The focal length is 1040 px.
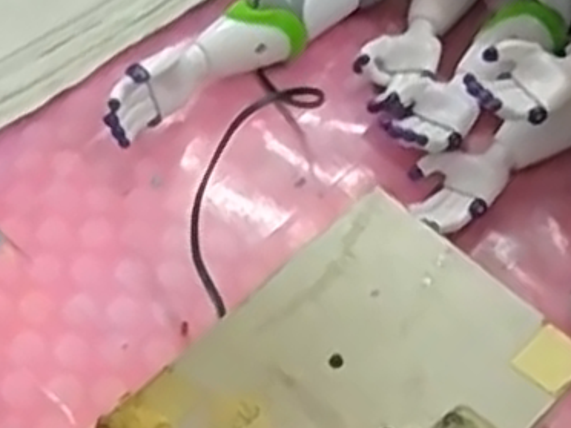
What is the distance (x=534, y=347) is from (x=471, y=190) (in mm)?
93

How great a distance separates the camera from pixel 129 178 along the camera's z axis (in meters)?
0.419

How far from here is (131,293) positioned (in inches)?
15.47

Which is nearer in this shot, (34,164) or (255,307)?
(255,307)

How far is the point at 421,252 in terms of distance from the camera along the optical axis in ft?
1.126

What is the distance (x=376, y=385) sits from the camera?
1.047 ft

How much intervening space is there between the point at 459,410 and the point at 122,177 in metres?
0.177

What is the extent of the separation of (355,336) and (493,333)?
1.73 inches

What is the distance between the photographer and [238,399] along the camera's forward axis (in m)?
0.313

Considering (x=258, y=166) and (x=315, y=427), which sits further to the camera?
(x=258, y=166)

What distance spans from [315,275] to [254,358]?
3.6 centimetres

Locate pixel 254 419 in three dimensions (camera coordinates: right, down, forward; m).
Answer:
(-0.009, 0.062, 0.310)

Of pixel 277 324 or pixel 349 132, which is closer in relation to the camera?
pixel 277 324

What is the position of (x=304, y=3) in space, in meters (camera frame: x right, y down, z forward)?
(0.008, -0.089, 0.440)

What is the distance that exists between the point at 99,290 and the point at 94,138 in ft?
0.234

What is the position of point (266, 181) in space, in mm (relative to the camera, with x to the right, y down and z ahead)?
(-8, -13, 424)

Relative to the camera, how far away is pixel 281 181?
0.426 m

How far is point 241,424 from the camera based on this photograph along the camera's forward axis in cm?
30.8

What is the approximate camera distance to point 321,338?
1.070ft

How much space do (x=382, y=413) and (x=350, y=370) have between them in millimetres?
17

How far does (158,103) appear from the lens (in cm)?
41.9
